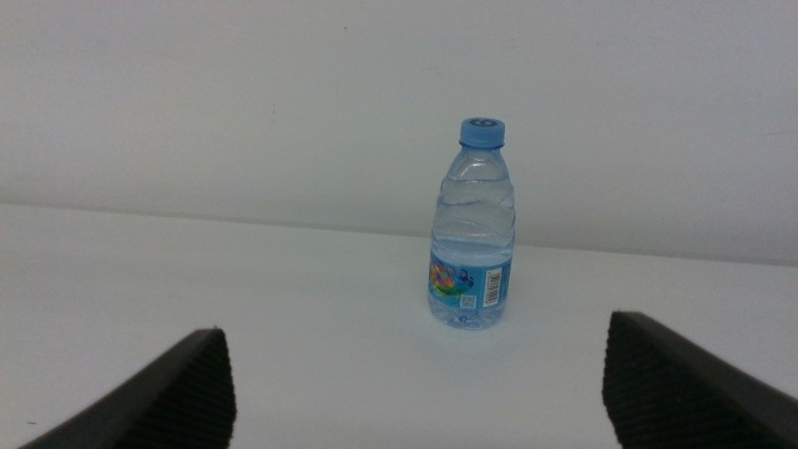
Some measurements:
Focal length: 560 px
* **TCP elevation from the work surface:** 20 centimeters
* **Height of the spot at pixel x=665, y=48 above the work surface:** 21 centimeters
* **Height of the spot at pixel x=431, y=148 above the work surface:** 9 centimeters
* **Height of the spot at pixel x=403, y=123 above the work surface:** 11 centimeters
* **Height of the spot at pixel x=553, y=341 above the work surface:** 0 centimeters
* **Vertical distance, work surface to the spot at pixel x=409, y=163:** 7 centimeters
